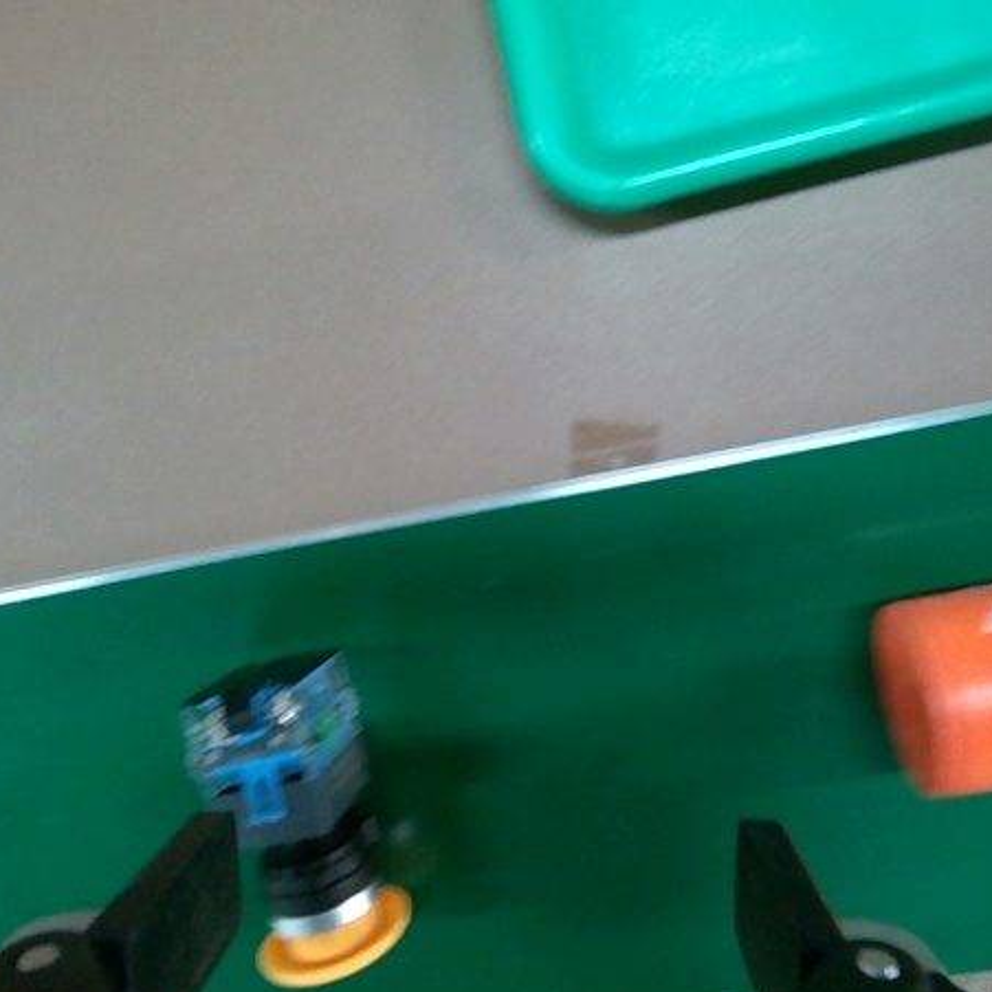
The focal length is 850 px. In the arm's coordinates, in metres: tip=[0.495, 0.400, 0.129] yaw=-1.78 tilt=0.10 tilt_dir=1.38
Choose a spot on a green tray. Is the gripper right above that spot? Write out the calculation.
Green tray: at (605, 669)
Going straight down, the gripper lands at: (532, 728)
Error right in the picture ≈ 0.020 m
Error up in the picture ≈ 0.017 m
Picture right, in the arm's axes = (cos(yaw), sin(yaw)) = (cos(-1.78), sin(-1.78)) = (-0.208, -0.978)
Picture up, in the arm's axes = (-sin(yaw), cos(yaw)) = (0.978, -0.208)
Move = error right × picture right + error up × picture up = 0.020 × (-0.208, -0.978) + 0.017 × (0.978, -0.208) = (0.012, -0.023) m
New position = tip + move = (0.495, 0.400) + (0.012, -0.023) = (0.507, 0.377) m
Distance to move = √(0.012² + (-0.023)²) = 0.026 m
Lined up (within 0.02 m)? 0.026 ≥ 0.02, so no
